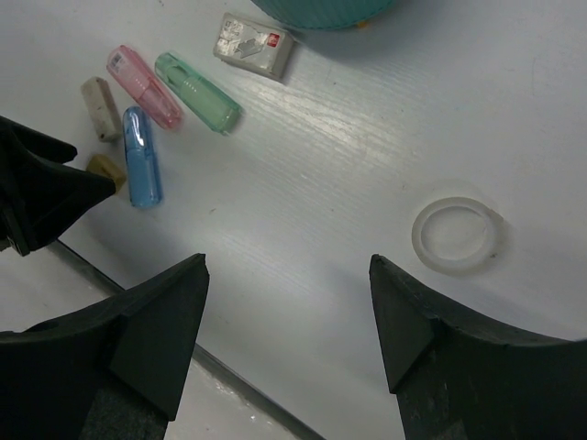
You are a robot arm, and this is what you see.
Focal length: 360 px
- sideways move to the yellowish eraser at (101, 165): Left: 17 centimetres
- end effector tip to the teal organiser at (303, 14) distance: 15 centimetres
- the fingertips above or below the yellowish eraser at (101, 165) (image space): Below
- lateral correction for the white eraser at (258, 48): Left
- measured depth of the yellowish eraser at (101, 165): 31 centimetres
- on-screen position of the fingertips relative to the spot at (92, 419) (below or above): Above
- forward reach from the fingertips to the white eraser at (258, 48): 17 centimetres
